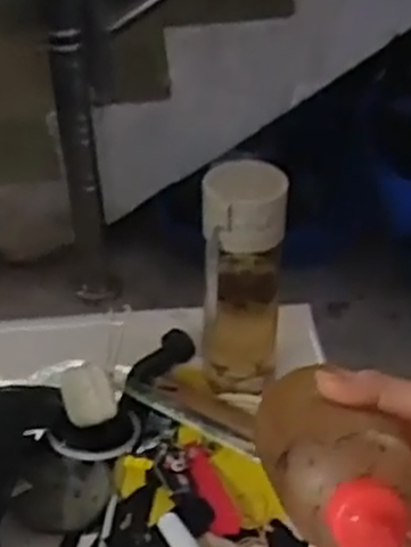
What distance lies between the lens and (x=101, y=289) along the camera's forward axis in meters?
1.922

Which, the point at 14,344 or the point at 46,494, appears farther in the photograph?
the point at 14,344

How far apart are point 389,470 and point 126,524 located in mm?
382

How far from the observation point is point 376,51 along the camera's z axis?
5.803ft

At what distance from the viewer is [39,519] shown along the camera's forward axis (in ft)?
2.182

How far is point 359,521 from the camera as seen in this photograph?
1.022ft

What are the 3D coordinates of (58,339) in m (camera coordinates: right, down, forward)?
(-0.151, 0.068, 0.874)

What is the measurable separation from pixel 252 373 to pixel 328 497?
1.449ft

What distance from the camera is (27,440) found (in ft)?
2.378

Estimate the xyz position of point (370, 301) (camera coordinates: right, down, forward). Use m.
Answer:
(0.357, 0.062, 1.856)

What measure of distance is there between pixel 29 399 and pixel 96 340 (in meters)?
0.123

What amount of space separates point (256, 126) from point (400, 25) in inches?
13.24

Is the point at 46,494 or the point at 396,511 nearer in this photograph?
the point at 396,511

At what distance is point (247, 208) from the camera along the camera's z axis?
2.175 feet

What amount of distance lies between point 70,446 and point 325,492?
1.385 feet

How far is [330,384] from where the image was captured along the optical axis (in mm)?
369

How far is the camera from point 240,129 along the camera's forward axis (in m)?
1.819

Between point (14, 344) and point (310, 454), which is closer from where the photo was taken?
point (310, 454)

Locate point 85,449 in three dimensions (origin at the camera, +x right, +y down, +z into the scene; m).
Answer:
(-0.101, 0.148, 0.709)

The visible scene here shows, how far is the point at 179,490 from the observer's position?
2.223 ft

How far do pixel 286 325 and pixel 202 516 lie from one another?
28.9 cm

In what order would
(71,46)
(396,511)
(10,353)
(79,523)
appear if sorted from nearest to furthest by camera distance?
(396,511), (79,523), (10,353), (71,46)

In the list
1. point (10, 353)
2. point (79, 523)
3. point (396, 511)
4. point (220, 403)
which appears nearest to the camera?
point (396, 511)
